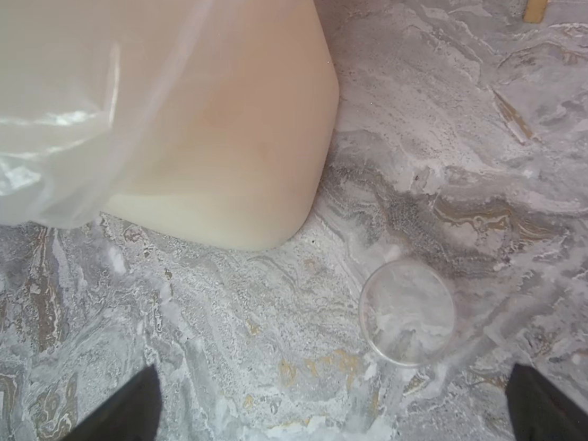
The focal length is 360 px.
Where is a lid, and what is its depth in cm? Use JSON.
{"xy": [406, 311], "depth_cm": 25.1}
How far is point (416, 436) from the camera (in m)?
0.22
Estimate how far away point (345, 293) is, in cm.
26.7
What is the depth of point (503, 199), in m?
0.26
